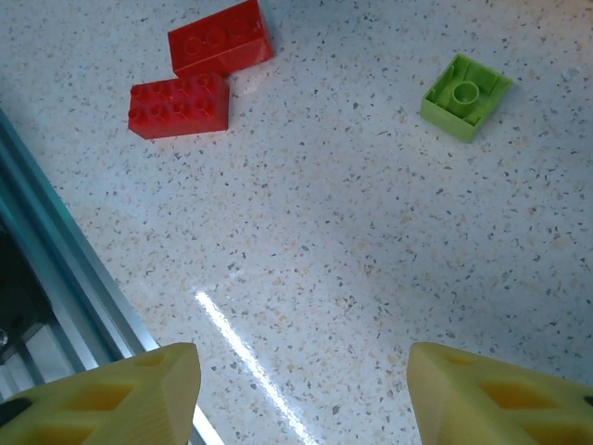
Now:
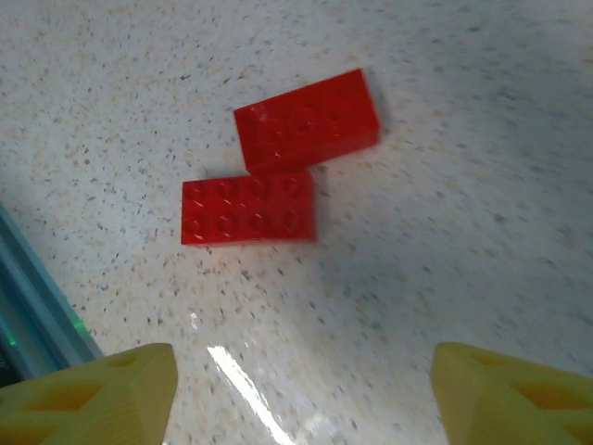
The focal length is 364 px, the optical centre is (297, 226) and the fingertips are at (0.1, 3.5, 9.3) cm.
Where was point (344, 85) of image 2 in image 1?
[243, 11]
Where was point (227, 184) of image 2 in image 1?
[161, 84]
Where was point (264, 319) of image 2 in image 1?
[187, 186]
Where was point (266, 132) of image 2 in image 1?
[189, 45]
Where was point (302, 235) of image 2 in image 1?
[211, 114]
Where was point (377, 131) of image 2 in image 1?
[265, 41]
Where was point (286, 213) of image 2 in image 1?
[201, 100]
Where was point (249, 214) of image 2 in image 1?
[176, 104]
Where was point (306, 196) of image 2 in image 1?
[215, 87]
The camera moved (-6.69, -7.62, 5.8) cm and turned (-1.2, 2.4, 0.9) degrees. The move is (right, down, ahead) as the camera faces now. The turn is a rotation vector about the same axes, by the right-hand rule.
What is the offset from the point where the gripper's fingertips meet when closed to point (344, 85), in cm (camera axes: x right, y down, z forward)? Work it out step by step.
In image 1: (243, 11)
Lens distortion: small
Corrected for the turn = (243, 11) rotated by (1.2, -2.4, -0.9) degrees = (223, 0)
Disparity in x = 223 - 344 = -121 px
Pixels from centre = 223 - 297 = -74 px
Depth = (focal length * move right - pixels from centre * move ahead) / disparity = (364 * (-6.69) - (-74) * 5.8) / (-121) = (-2435.16 - (-429.2)) / (-121) = -2005.96 / (-121) = 16.6 cm
Right of the camera = (x - centre x) * depth / focal length = (344 - 297) * 16.6 / 364 = 2.1 cm
Down from the camera = (y - centre y) * depth / focal length = (85 - 226) * 16.6 / 364 = -6.4 cm
From the fingertips = (right, down, depth) - fingertips = (2.1, -6.4, 16.6) - (0.1, 3.5, 9.3) = (2.0, -9.9, 7.3) cm
Between the fingers? no
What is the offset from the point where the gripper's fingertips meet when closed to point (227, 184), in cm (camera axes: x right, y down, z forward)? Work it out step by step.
In image 1: (161, 84)
Lens distortion: small
Corrected for the turn = (161, 84) rotated by (1.2, -2.4, -0.9) degrees = (140, 75)
Disparity in y = 75 - 184 = -109 px
Pixels from centre = 75 - 226 = -151 px
Depth = (focal length * move down - pixels from centre * move ahead) / disparity = (364 * (-7.62) - (-151) * 5.8) / (-109) = (-2773.68 - (-875.8)) / (-109) = -1897.88 / (-109) = 17.4 cm
Right of the camera = (x - centre x) * depth / focal length = (227 - 297) * 17.4 / 364 = -3.3 cm
Down from the camera = (y - centre y) * depth / focal length = (184 - 226) * 17.4 / 364 = -2.0 cm
From the fingertips = (right, down, depth) - fingertips = (-3.3, -2.0, 17.4) - (0.1, 3.5, 9.3) = (-3.4, -5.5, 8.1) cm
Between the fingers? no
